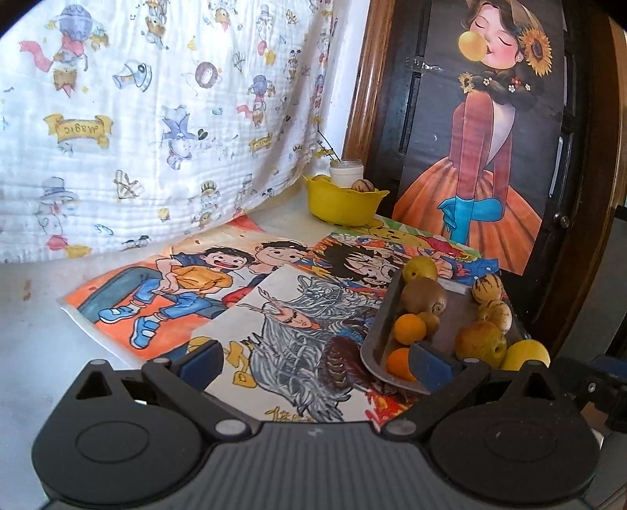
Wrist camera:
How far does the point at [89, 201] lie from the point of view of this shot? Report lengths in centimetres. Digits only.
20.0

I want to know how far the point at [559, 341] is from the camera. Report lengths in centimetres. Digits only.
72.2

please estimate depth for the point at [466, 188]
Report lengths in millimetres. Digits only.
910

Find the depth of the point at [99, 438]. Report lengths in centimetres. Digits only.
4.3

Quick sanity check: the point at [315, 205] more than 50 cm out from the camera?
Yes.

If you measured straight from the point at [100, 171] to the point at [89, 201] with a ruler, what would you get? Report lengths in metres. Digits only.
0.029

